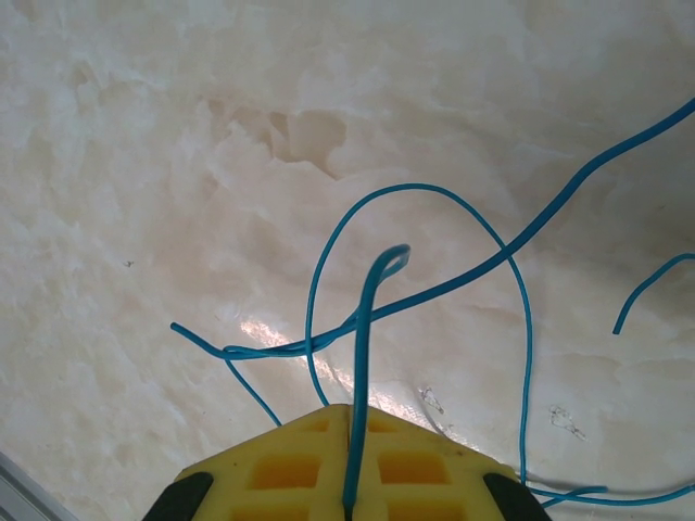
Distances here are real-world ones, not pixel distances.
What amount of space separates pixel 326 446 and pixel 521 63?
0.513ft

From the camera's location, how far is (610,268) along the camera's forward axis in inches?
6.18

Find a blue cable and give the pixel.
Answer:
[365,358]

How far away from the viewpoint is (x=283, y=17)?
19.3 centimetres

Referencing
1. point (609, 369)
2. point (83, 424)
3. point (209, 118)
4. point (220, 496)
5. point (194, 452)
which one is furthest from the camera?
point (83, 424)

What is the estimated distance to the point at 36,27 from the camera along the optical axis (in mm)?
248

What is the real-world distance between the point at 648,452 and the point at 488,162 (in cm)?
12.5

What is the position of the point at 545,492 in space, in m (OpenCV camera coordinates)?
(0.080, 0.092, 0.171)

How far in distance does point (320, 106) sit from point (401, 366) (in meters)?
0.121

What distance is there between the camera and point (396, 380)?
0.190 metres

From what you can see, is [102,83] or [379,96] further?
[102,83]

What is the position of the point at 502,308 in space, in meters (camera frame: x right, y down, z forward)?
(0.062, 0.018, 0.172)

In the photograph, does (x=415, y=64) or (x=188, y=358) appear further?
(x=188, y=358)

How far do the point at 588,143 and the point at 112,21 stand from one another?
244mm

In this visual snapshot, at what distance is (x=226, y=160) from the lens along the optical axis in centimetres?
21.1

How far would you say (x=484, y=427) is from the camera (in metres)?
0.178

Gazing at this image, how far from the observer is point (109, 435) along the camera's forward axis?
25.6 cm

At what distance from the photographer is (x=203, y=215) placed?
218 mm
